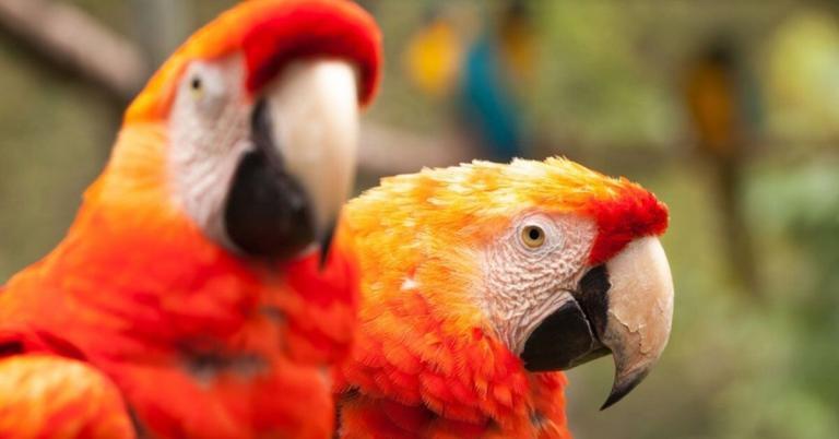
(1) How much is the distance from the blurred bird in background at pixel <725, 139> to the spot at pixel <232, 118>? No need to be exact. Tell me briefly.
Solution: It's about 309cm.
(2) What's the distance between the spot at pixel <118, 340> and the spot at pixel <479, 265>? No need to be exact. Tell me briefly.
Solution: Estimated: 49cm.
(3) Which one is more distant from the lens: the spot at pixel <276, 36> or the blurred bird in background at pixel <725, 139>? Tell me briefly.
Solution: The blurred bird in background at pixel <725, 139>, I'd say.
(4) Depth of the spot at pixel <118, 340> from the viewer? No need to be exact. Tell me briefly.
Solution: The spot at pixel <118, 340> sits about 181cm away.
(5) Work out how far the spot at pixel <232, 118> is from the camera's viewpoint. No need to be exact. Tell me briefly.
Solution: Close to 180cm.
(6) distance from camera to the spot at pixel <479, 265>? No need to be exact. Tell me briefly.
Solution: 207cm or so.
